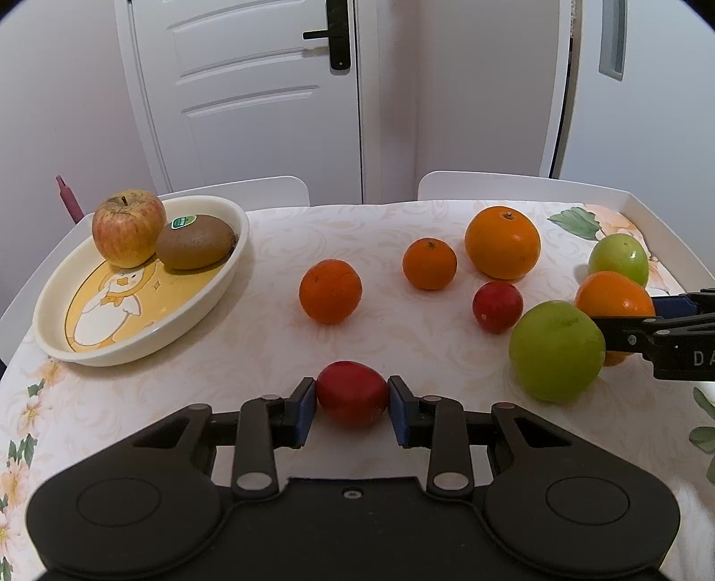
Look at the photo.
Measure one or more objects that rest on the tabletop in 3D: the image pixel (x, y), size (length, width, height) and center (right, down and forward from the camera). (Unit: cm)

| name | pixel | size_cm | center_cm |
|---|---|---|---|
| green apple | [556, 351] | [4.9, 3.2, 4.8] | [10.0, 3.5, 14.8] |

